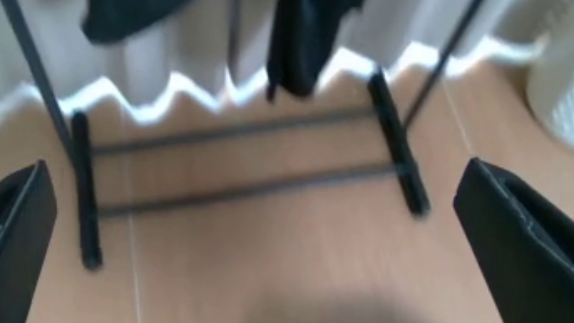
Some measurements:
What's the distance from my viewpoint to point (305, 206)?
125.9cm
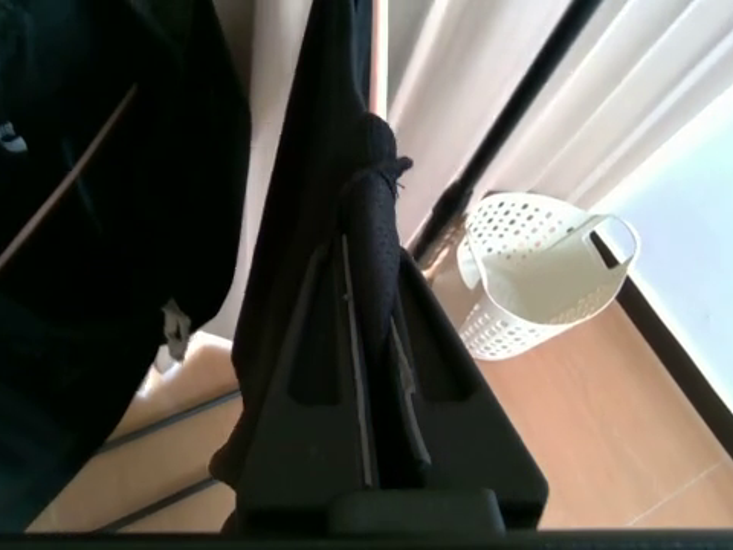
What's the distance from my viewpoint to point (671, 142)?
137.3cm
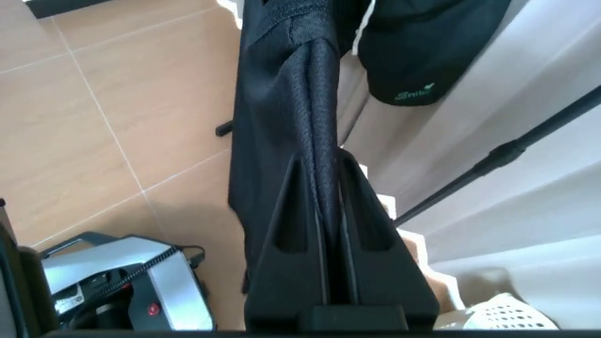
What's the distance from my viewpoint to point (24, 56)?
132.5cm
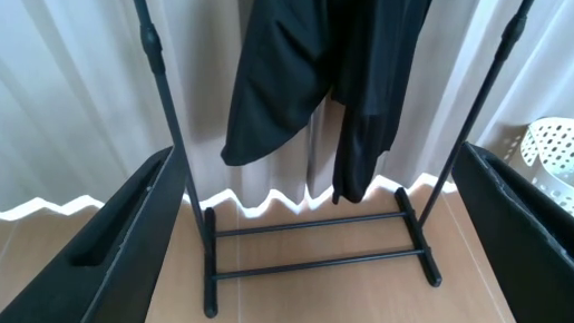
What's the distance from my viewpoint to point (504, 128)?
127.1cm
